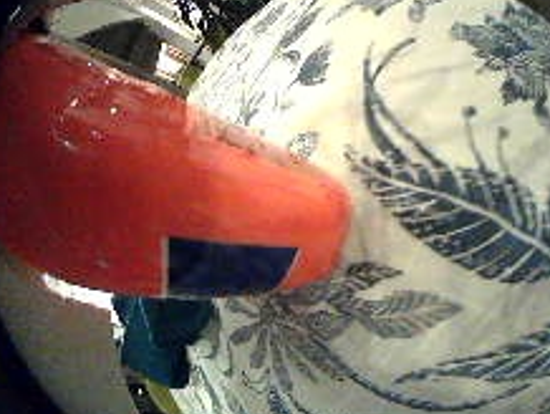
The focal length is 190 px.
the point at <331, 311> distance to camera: 7.1 centimetres
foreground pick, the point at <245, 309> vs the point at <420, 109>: the point at <420, 109>
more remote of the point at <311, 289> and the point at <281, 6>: the point at <281, 6>
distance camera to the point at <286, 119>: 11.2 centimetres
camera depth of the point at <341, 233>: 6.8 centimetres
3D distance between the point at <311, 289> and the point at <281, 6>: 32.8 centimetres
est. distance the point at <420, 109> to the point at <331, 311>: 8.8 centimetres
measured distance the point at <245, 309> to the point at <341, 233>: 8.5 centimetres
